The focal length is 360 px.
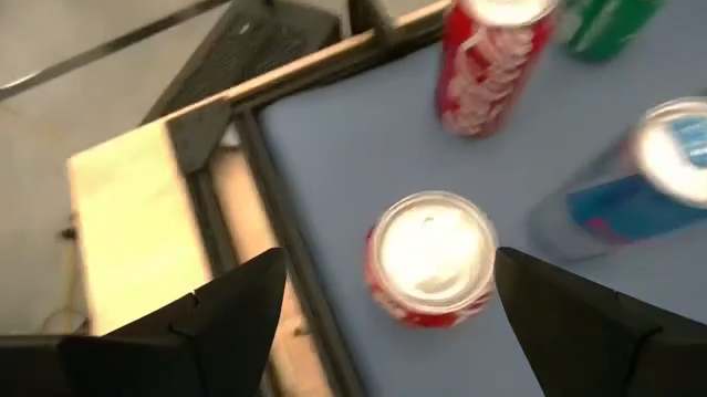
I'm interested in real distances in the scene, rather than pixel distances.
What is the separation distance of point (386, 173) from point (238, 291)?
246mm

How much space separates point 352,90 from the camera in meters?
0.345

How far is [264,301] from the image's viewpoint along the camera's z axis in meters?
0.088

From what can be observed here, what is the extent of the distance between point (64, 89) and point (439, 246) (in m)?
1.995

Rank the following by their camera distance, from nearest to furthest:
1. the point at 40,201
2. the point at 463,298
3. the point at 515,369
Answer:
the point at 463,298 < the point at 515,369 < the point at 40,201

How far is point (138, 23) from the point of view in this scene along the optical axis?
1.666 m

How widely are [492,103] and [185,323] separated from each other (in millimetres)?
265

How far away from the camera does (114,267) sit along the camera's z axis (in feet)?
0.993

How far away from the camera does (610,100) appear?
1.030ft

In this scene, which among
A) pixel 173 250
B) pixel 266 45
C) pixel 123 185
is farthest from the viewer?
pixel 266 45

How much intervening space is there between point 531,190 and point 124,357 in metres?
0.307

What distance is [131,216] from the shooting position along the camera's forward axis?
31.6cm

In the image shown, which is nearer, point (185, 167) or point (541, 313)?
point (541, 313)

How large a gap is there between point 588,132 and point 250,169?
0.295 metres

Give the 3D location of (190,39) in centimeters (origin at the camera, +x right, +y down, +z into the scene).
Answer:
(-72.6, -71.1, 159.7)

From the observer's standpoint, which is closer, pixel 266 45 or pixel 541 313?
pixel 541 313

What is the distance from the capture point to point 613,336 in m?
0.062

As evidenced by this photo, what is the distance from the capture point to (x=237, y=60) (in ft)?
2.385

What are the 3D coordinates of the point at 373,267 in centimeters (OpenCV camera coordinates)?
(1.0, 3.3, 17.1)

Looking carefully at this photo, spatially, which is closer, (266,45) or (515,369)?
(515,369)

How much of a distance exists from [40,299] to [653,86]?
1.688m

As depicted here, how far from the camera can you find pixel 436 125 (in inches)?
12.74

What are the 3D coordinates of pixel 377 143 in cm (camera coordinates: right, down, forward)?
(2.2, -5.0, 32.3)
